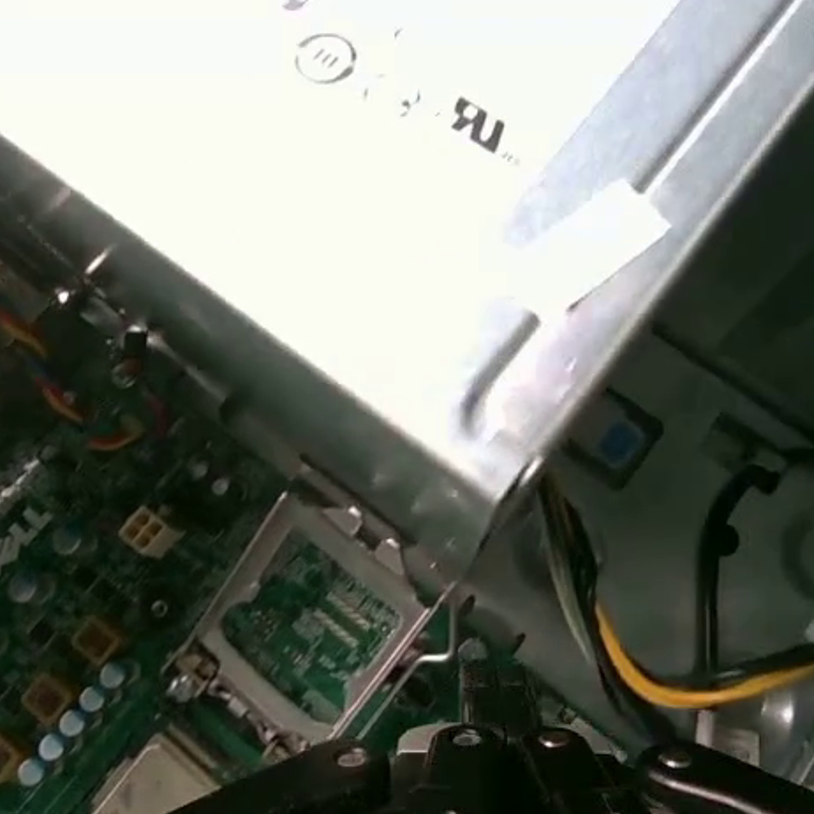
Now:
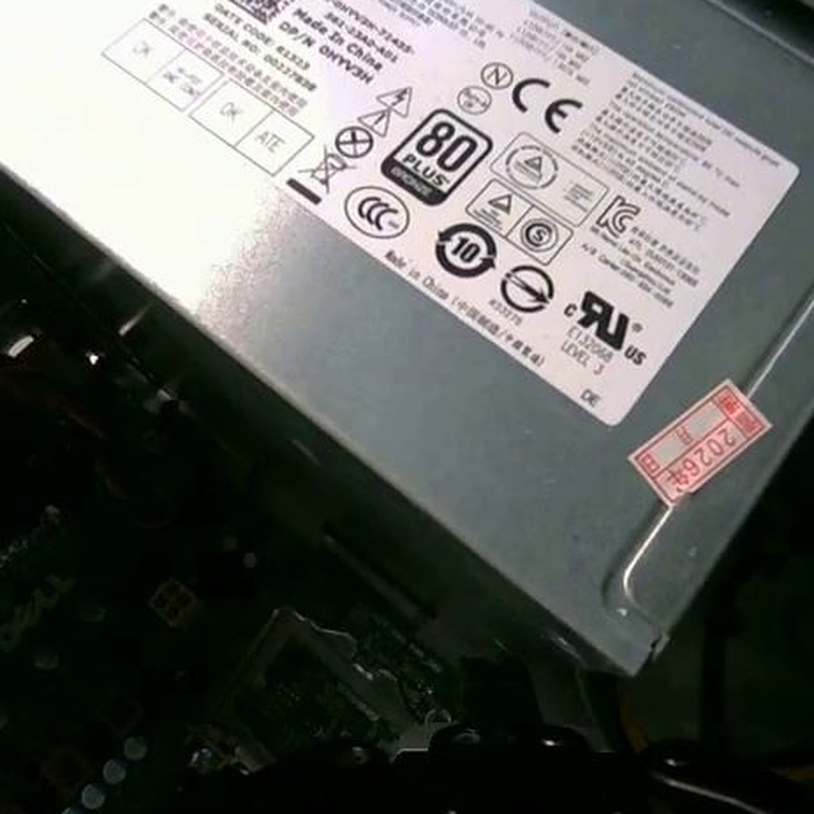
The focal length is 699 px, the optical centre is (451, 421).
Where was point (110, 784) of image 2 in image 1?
[87, 712]
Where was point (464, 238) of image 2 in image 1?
[324, 45]
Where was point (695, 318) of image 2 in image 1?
[583, 118]
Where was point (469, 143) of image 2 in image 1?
out of view
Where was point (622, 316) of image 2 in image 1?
[498, 122]
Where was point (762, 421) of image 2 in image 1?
[660, 224]
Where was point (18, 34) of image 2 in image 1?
out of view
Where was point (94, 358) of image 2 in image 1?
[63, 296]
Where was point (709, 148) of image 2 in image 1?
out of view
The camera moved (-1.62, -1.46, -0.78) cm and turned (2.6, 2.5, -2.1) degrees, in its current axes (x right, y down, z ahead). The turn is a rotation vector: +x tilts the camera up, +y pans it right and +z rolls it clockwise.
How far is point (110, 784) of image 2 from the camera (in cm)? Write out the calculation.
Match in image 1: (87, 712)
Lens distortion: small
Corrected for the turn = (87, 712) rotated by (-2.6, -2.5, 2.1) degrees = (28, 743)
Parallax in x = 28 - 110 = -82 px
Pixels from centre = 28 - 451 = -423 px
Depth = (focal length × move right - pixels from centre × move ahead) / parallax = (699 × (-1.62) - (-423) × (-0.78)) / (-82) = (-1132.38 - 329.94) / (-82) = -1462.32 / (-82) = 17.8 cm
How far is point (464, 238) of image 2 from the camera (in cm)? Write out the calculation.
Match in image 1: (324, 45)
Lens distortion: small
Corrected for the turn = (324, 45) rotated by (-2.6, -2.5, 2.1) degrees = (309, 77)
Parallax in y = 77 - 238 = -161 px
Pixels from centre = 77 - 421 = -344 px
Depth = (focal length × move down - pixels from centre × move ahead) / parallax = (699 × (-1.46) - (-344) × (-0.78)) / (-161) = (-1020.54 - 268.32) / (-161) = -1288.86 / (-161) = 8.0 cm
